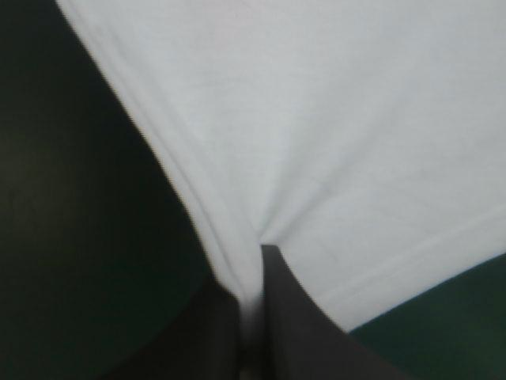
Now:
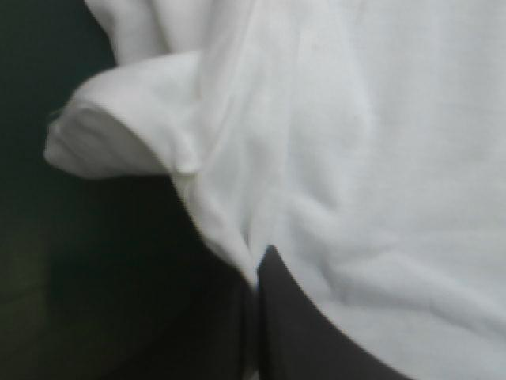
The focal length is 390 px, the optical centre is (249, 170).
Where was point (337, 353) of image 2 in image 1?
on the gripper
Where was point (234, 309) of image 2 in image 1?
on the gripper
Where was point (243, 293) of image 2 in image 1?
on the gripper
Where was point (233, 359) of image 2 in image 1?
on the gripper
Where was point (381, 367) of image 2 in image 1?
on the gripper
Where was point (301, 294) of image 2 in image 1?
on the gripper
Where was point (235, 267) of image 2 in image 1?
on the gripper
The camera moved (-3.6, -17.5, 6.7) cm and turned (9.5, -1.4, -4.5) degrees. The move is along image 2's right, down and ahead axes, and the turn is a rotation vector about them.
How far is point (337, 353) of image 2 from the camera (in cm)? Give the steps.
Match in image 1: it moves with the camera, so can't triangulate
Depth by eye: about 6.5 cm
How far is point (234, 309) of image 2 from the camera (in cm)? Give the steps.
Match in image 1: it moves with the camera, so can't triangulate
Depth by eye: about 8.2 cm
